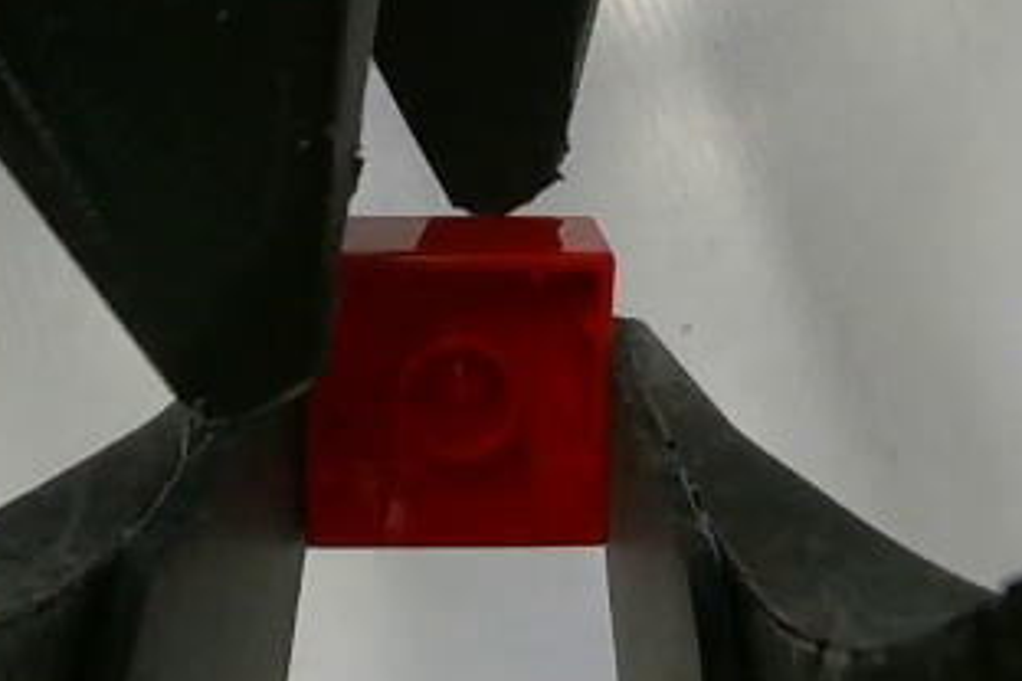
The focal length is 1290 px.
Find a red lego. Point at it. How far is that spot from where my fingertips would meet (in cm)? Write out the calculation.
Where the fingertips would meet: pixel (458, 345), depth ≈ 14.9 cm
Red lego: pixel (460, 404), depth ≈ 13.0 cm
Ahead = object depth - fingertip depth = 13.0 - 14.9 = -1.9 cm
Right of the fingertips ≈ 0.1 cm
Down from the fingertips ≈ 0.4 cm
Distance = √(ahead² + right² + down²) = √((-1.9)² + 0.1² + 0.4²) = 1.9 cm
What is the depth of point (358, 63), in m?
0.092
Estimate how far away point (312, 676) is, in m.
0.354
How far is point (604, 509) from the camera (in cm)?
13.2
